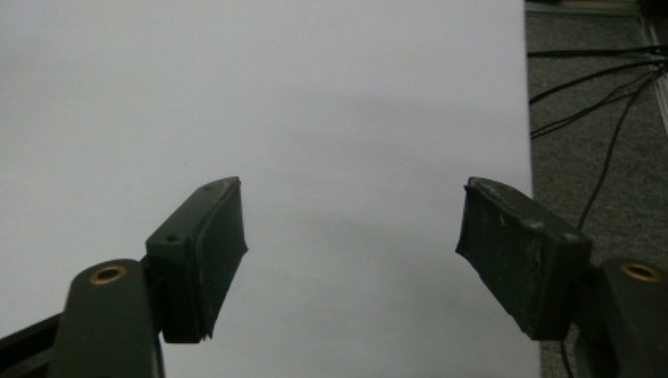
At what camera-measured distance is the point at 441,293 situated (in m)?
0.122

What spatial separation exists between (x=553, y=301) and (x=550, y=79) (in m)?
1.147

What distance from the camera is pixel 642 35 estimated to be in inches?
40.16

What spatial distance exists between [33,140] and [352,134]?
0.170 m

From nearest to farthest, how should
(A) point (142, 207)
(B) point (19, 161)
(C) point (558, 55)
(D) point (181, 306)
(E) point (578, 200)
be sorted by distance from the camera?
(D) point (181, 306) < (A) point (142, 207) < (B) point (19, 161) < (E) point (578, 200) < (C) point (558, 55)

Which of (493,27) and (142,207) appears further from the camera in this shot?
(493,27)

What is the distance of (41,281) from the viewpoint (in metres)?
0.144

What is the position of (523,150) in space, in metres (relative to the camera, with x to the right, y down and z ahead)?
(0.080, -0.016, 0.142)

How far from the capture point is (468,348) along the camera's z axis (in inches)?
4.44

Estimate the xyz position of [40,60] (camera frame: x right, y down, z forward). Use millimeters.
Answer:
(-183, -80, 212)

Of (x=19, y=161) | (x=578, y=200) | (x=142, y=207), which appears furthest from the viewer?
(x=578, y=200)

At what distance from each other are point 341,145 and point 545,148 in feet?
3.066

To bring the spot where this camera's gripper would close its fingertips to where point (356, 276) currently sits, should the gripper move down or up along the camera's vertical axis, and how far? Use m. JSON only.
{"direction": "down", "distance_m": 0.026}

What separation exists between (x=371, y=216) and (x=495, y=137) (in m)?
0.064

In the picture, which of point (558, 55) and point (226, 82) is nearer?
point (226, 82)

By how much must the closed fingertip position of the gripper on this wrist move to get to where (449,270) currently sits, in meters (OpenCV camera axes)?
(0.034, 0.023, 0.012)

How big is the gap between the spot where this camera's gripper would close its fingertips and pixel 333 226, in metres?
0.029

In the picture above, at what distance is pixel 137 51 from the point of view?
0.204 meters

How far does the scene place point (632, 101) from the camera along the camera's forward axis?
92.7 centimetres

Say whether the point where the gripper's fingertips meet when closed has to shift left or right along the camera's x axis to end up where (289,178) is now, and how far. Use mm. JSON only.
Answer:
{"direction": "left", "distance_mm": 28}

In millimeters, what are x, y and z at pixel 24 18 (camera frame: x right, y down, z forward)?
(-213, -118, 235)

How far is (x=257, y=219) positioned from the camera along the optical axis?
0.474 feet

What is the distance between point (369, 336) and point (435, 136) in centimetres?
8.8

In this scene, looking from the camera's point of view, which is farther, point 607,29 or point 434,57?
point 607,29

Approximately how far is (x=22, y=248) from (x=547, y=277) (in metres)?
0.200

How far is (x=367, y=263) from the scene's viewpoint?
13.0 cm

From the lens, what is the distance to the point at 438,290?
0.122 m
